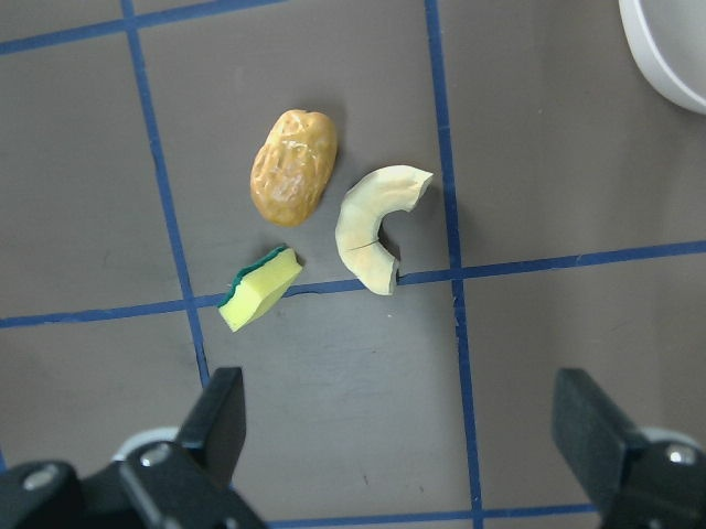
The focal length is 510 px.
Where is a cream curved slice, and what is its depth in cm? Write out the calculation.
Pixel: (393, 187)
Edges: (357, 276), (395, 166)
Span in pixels = √((395 − 357)² + (276 − 166)²) = 116 px
True span ≈ 9.2 cm
Distance from the camera = focal length × true span / span in pixels = 510 × 9.2 / 116 = 40.4 cm
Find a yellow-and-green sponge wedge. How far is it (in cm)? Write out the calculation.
Pixel: (263, 281)
Edges: (221, 313), (297, 262)
Span in pixels = √((297 − 221)² + (313 − 262)²) = 92 px
True span ≈ 7.5 cm
Distance from the camera = focal length × true span / span in pixels = 510 × 7.5 / 92 = 41.6 cm
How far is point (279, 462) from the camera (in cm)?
47.4
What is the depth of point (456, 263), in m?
0.427
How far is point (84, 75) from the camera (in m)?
0.426
